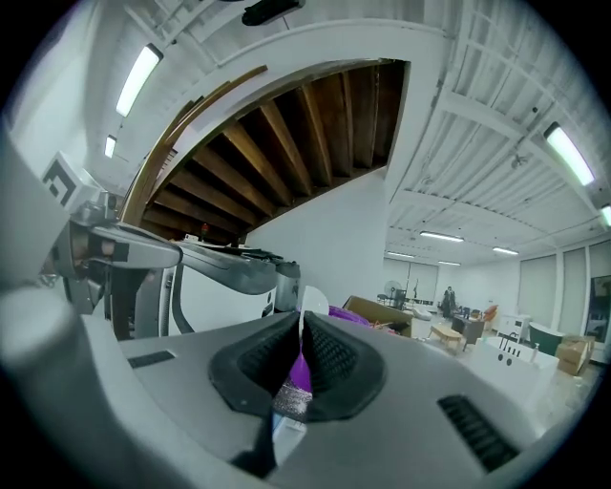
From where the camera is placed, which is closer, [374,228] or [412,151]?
[412,151]

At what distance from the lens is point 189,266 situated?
1.427ft

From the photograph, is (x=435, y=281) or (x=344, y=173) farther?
(x=435, y=281)

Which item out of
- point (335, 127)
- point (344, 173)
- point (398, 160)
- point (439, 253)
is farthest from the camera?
point (439, 253)

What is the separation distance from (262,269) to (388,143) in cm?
185.2

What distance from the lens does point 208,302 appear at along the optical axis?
0.42 meters

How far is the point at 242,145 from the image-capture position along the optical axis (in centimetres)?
89.6

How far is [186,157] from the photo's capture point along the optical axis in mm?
719

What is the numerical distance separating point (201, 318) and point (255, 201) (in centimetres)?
133.3

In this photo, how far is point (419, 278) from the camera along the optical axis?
3877 millimetres

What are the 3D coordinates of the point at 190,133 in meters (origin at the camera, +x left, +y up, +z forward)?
(0.954, 0.907, 0.837)

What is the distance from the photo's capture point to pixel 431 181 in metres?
1.68

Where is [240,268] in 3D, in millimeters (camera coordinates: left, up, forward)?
(245, -102, 513)

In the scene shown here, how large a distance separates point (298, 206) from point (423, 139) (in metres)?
1.56

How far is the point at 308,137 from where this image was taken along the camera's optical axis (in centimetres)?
103.6

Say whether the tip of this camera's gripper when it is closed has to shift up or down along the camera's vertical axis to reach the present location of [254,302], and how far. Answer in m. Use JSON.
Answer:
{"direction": "down", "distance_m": 0.185}

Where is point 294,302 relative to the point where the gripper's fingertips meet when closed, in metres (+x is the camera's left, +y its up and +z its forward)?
(0.096, -0.543, 1.251)

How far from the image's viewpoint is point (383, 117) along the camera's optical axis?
1041 mm

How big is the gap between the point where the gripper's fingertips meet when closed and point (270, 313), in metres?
0.69

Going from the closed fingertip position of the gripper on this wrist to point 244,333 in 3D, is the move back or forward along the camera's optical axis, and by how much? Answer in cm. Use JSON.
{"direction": "back", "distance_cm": 3.9}

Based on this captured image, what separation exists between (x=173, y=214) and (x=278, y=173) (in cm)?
120.6

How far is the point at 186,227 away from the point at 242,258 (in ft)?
4.38

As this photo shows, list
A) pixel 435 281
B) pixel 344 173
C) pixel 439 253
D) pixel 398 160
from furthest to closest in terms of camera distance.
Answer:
pixel 435 281 → pixel 439 253 → pixel 344 173 → pixel 398 160

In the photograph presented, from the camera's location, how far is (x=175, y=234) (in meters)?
1.38

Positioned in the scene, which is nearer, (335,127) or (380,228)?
(335,127)

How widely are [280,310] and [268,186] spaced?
119.2cm

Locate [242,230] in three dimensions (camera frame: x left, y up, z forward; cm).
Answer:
(88.5, 16.1, 196.3)
